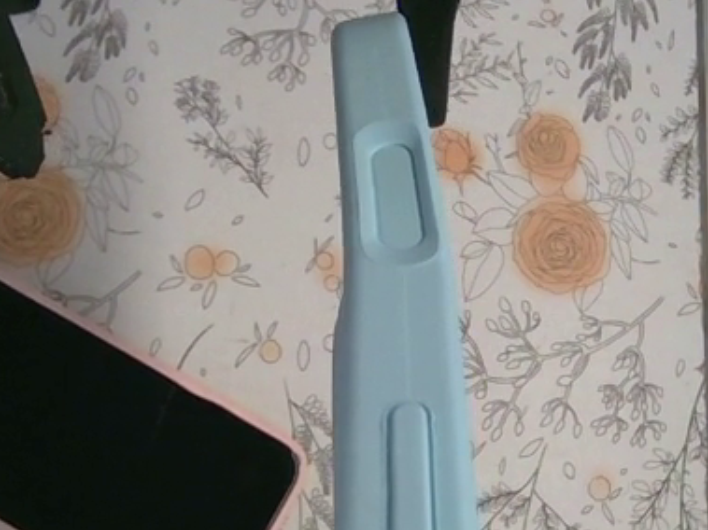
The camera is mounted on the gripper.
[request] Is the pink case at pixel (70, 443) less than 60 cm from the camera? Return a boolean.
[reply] true
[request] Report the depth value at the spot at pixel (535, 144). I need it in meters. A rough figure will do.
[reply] Along the camera's viewing axis, the spot at pixel (535, 144) is 0.33 m out.
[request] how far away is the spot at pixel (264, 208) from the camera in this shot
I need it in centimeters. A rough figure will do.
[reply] In camera coordinates, the spot at pixel (264, 208) has a depth of 31 cm.
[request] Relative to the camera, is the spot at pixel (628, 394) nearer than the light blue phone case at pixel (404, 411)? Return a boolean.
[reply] false
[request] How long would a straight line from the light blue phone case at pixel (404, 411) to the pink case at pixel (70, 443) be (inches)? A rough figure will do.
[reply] Between the light blue phone case at pixel (404, 411) and the pink case at pixel (70, 443), the distance is 9 in.
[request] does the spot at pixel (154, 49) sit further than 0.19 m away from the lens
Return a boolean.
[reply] true
